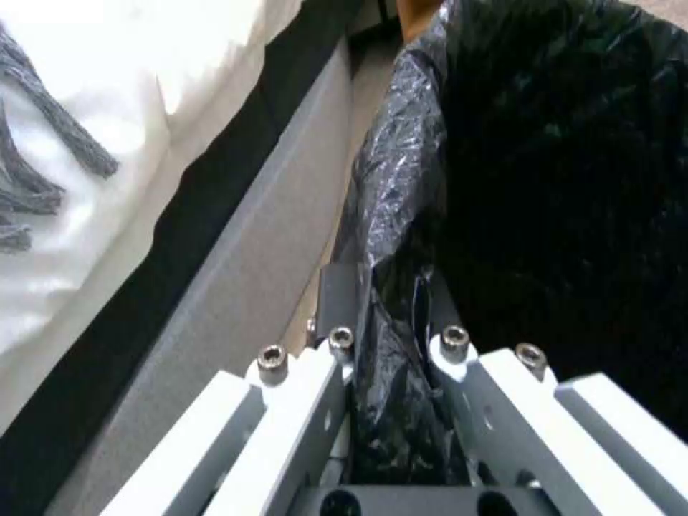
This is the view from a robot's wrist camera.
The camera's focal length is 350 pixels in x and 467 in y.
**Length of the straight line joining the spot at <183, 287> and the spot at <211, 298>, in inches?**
1.6 inches.

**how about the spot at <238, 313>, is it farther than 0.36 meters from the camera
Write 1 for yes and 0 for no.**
1

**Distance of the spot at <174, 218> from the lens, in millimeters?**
420 millimeters.

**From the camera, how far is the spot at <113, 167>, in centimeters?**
27.9 centimeters.

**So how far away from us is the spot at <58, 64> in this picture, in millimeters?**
252 millimeters.

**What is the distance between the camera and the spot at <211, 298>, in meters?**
0.462 meters.

